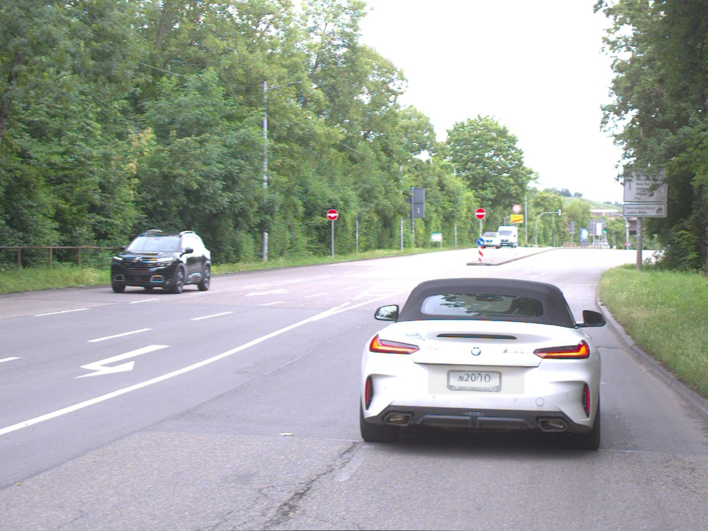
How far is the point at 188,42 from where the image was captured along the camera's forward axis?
60.7m

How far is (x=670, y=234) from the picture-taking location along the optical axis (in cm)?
7267

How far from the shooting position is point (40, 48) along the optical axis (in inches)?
1394

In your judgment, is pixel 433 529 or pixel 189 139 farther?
pixel 189 139

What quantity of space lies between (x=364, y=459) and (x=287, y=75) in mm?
61030

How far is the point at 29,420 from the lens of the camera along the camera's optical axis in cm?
1311

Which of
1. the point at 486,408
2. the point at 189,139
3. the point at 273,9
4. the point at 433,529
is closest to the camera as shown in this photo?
the point at 433,529

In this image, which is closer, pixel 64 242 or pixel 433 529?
pixel 433 529

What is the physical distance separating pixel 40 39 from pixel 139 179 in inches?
562

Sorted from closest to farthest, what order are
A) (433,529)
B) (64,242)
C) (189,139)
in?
(433,529)
(64,242)
(189,139)

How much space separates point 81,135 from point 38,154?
145 centimetres

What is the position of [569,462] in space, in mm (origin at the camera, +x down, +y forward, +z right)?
(1440, 11198, 1588)

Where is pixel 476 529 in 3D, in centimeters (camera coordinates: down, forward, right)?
(145, 840, 68)

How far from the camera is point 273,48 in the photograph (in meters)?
66.7

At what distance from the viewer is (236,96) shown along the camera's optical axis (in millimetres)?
67052

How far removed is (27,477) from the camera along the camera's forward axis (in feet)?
32.5

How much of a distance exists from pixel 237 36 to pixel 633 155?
16.9m

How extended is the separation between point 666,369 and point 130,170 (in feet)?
115

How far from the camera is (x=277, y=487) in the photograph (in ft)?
32.0

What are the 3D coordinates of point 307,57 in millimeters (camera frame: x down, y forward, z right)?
(-10353, 75944, -2344)

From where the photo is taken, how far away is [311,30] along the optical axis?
74.8 m

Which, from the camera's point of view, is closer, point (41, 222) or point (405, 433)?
point (405, 433)

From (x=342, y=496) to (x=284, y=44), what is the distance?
5962 cm
